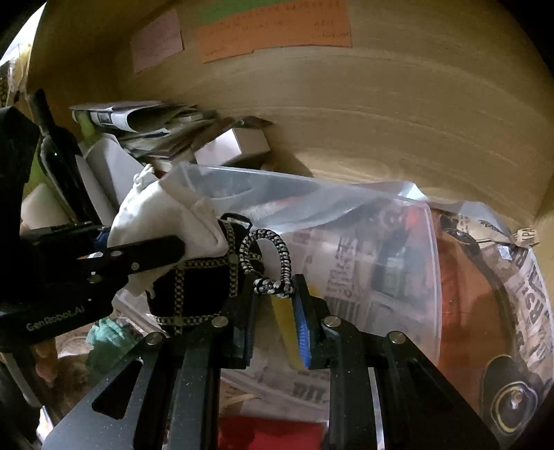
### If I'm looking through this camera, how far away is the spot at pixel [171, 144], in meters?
I'd say 0.226 meters.

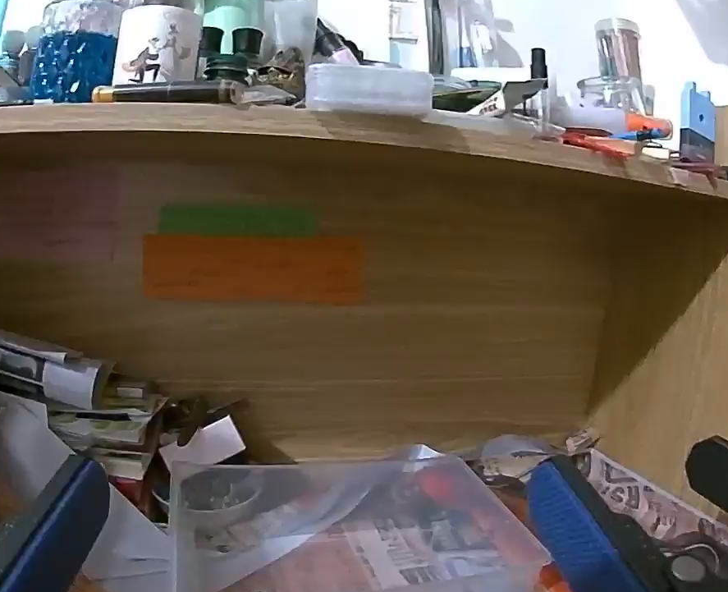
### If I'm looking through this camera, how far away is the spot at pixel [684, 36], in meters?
I'd say 0.451 meters.

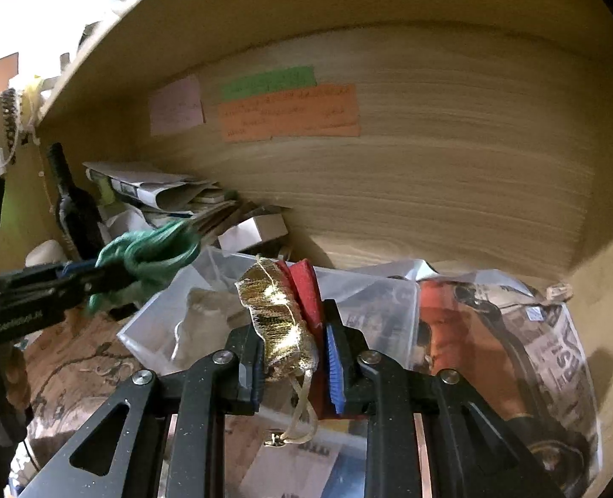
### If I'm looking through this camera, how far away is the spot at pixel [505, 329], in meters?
I'd say 0.250 meters.

